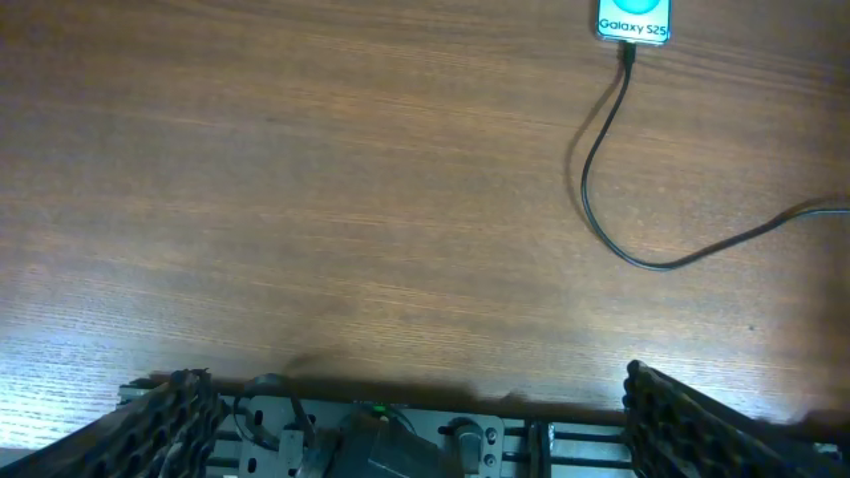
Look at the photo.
fingers to the phone located at <632, 20> forward along the approach axis: 15 in
the phone located at <632, 20> left/right of gripper: right
the phone located at <632, 20> height off gripper centerline, wrist view: 3 in up
